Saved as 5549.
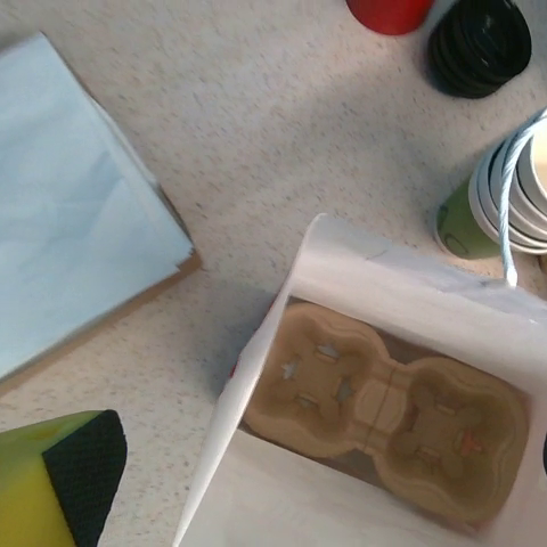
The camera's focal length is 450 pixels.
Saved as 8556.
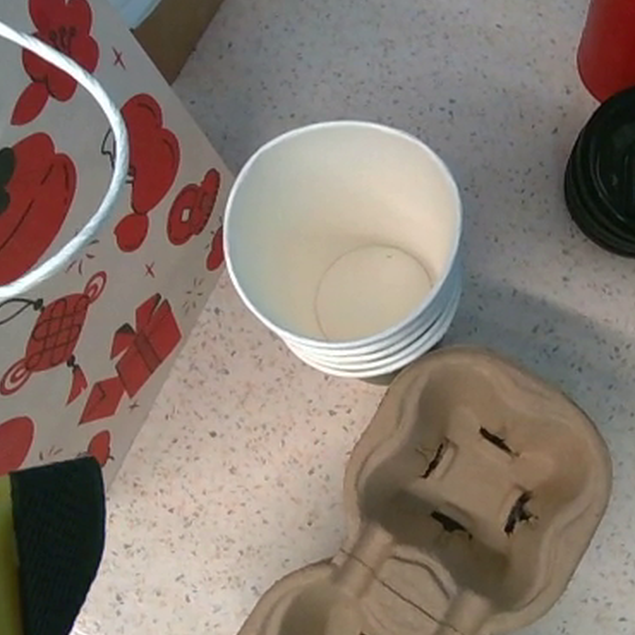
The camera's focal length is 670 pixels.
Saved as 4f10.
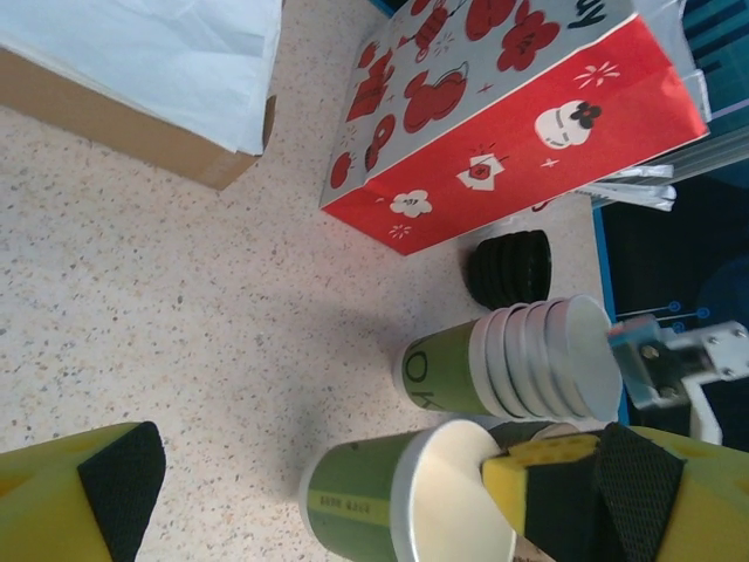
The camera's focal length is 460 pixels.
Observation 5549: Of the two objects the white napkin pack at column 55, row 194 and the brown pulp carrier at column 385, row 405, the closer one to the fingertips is the brown pulp carrier.
